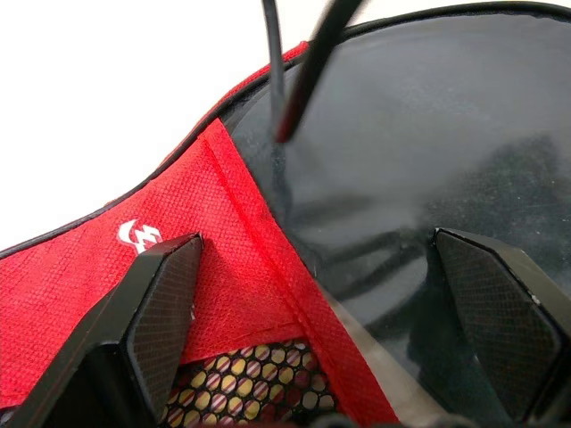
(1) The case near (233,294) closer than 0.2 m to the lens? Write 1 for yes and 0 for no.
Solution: 1
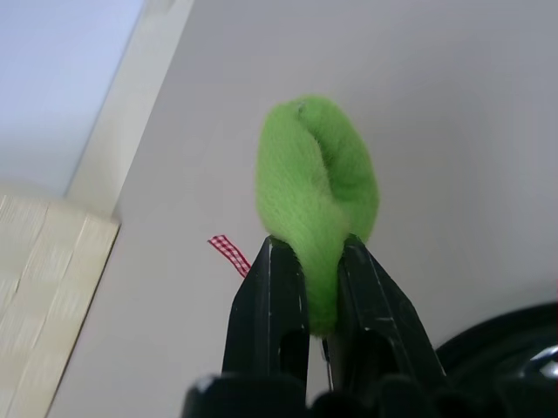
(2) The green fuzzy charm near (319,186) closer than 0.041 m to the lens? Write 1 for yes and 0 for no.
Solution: 0
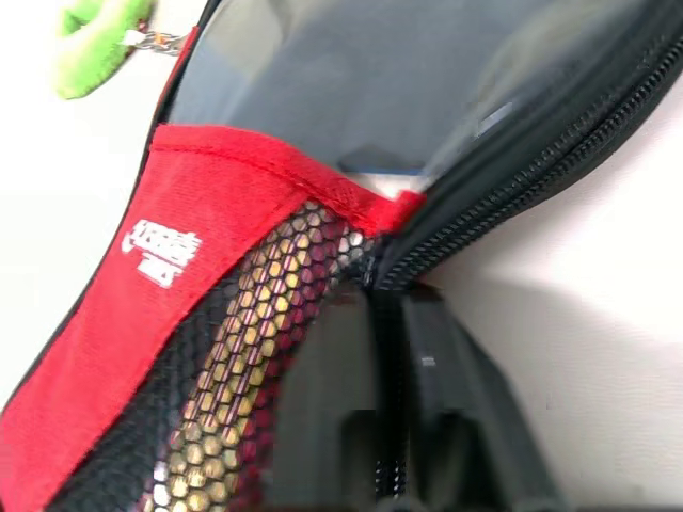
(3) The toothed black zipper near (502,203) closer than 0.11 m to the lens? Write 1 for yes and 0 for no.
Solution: 1
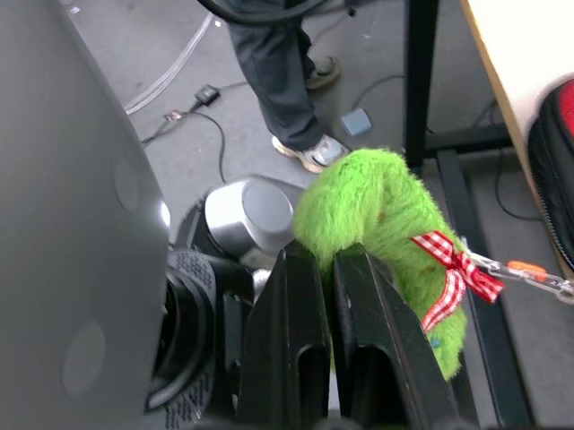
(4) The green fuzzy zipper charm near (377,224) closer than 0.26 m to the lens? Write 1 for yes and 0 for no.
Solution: 1
